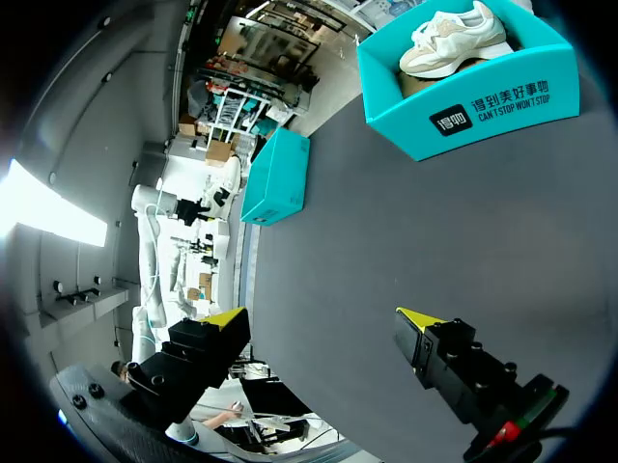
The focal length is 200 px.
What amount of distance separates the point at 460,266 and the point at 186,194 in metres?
5.123

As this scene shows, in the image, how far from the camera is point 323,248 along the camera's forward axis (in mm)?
552

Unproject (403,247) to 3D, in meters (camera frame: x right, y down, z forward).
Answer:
(0.145, 0.017, 0.345)

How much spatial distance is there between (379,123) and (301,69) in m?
4.408

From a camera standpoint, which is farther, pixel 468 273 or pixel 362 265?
pixel 362 265

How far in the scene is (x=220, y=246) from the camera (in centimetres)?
204.8

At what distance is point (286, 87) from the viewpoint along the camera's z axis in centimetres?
270.3

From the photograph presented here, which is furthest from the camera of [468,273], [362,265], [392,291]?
[362,265]

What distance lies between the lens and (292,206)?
0.666 metres

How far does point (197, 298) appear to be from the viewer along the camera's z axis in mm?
3708

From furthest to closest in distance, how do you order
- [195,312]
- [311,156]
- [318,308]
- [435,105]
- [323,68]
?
[323,68]
[195,312]
[311,156]
[318,308]
[435,105]

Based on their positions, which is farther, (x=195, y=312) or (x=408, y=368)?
(x=195, y=312)

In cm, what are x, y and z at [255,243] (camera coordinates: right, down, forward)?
(-38.2, 3.3, 111.2)

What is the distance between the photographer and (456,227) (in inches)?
10.38

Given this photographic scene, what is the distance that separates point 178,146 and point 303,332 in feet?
17.911

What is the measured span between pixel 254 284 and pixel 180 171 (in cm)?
459.9

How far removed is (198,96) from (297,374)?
3.790 meters

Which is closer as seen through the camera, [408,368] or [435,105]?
[435,105]

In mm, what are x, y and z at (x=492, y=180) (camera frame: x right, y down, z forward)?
(253, -85, 213)

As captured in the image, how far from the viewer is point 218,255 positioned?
2.083 meters

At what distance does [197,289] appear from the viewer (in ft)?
12.297

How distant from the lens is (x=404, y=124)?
0.245 metres

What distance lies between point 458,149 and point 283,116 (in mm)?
3608
